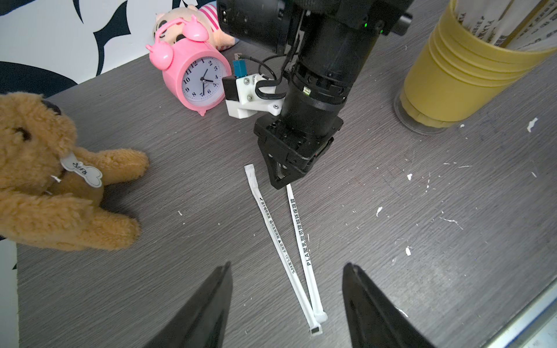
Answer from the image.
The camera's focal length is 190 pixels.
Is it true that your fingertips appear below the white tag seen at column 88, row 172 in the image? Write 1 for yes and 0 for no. 1
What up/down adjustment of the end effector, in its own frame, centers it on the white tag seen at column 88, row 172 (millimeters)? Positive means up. -29
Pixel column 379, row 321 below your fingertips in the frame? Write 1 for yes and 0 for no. 1
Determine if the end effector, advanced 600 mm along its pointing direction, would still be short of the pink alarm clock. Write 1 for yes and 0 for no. 0
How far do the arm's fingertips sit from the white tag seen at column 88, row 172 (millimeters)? 296
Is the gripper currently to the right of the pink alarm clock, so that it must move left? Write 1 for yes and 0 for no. 1
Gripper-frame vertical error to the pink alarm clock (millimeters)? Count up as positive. +81
